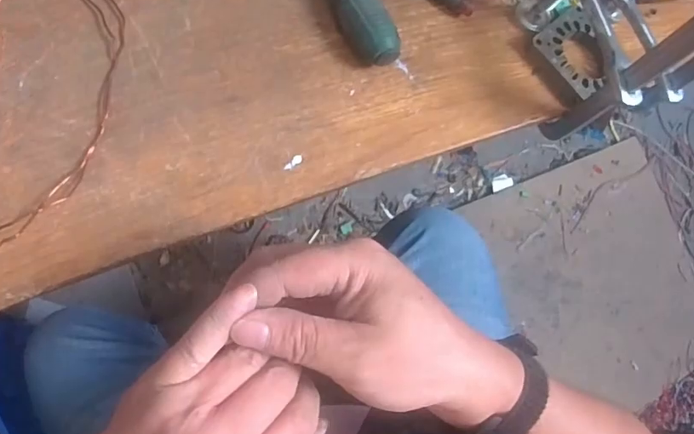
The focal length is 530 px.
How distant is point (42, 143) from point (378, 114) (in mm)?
237

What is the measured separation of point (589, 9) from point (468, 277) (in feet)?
1.022

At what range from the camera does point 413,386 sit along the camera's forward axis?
0.214 m

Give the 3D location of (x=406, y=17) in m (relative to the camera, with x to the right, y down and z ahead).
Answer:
(0.048, -0.153, 0.382)

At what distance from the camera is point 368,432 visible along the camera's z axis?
270 mm

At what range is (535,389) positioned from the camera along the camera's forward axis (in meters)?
0.250

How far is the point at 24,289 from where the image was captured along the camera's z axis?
0.987 feet

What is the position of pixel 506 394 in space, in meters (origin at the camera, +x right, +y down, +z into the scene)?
(0.080, 0.085, 0.239)

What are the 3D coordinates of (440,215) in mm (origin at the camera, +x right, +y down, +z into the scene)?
(110, -2, 613)

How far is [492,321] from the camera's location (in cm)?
53.2

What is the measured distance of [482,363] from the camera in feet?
0.756

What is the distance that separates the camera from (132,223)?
0.323m

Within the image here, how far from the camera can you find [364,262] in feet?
0.723

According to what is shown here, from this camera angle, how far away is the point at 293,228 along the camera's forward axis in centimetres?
108.0
